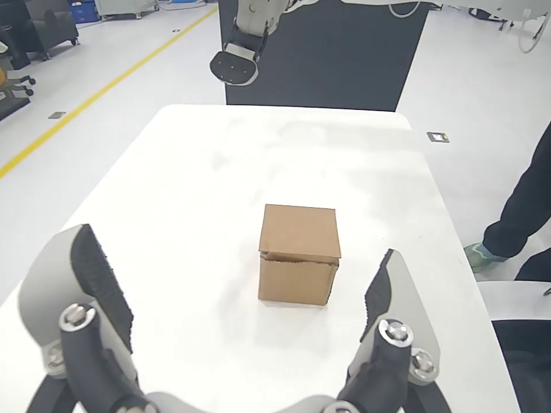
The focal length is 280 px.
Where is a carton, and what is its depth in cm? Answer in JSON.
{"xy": [301, 249], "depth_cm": 27.3}
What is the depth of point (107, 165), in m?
1.762
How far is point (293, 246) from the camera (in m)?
0.276
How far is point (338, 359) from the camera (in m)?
0.285
